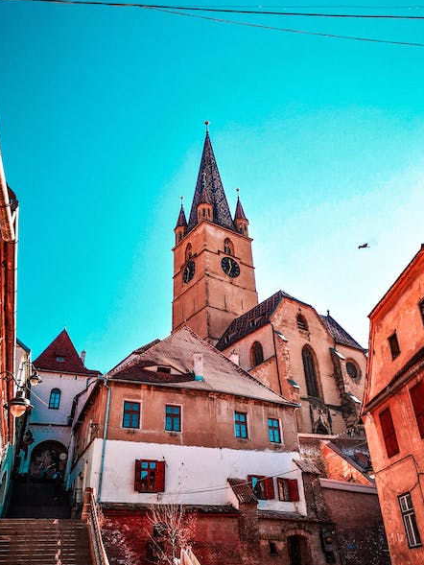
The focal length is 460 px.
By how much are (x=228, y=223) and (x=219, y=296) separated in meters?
13.4

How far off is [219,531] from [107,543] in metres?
4.70

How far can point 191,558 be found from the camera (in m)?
14.5

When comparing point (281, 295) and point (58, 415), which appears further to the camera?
point (281, 295)

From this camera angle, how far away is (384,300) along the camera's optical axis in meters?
16.6

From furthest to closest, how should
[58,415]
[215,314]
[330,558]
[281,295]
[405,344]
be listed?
[215,314] → [281,295] → [58,415] → [330,558] → [405,344]

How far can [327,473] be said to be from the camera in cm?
2832

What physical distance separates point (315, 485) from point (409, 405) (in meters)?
10.8

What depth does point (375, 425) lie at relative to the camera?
1696cm

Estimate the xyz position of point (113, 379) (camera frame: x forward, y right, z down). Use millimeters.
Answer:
(21095, -4551, 4475)

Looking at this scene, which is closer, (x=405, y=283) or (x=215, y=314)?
(x=405, y=283)

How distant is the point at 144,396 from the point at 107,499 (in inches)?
181

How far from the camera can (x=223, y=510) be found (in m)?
19.9

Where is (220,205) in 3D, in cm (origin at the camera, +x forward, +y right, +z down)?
(6323, 113, -1071)

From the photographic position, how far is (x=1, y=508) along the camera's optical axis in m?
21.5

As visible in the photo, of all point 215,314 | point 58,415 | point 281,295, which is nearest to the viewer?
point 58,415

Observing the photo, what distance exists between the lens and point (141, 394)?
850 inches

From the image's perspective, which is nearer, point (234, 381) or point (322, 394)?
point (234, 381)

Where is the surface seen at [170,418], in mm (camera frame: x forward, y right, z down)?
(21668, -1978, 6432)

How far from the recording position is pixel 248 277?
56196 millimetres

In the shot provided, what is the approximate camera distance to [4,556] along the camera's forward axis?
1488 centimetres

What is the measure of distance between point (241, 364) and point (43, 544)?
26886 millimetres

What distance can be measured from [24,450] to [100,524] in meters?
15.3
